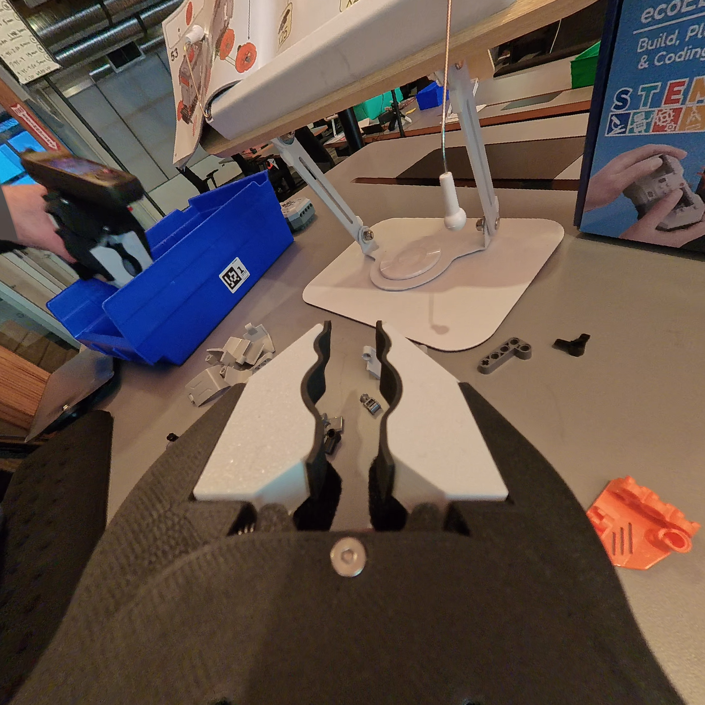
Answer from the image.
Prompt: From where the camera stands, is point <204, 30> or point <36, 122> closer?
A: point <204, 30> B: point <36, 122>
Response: A

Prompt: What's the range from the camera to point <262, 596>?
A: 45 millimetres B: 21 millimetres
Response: A

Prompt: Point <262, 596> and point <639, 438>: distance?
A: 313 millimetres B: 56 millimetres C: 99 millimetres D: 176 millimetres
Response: D

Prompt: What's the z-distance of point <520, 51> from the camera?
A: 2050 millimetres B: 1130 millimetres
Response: A

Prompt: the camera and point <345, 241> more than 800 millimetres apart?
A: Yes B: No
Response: B

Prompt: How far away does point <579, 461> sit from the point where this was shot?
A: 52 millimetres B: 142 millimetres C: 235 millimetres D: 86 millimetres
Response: B

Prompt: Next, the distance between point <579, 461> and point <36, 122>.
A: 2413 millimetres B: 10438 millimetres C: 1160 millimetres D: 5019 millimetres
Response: D

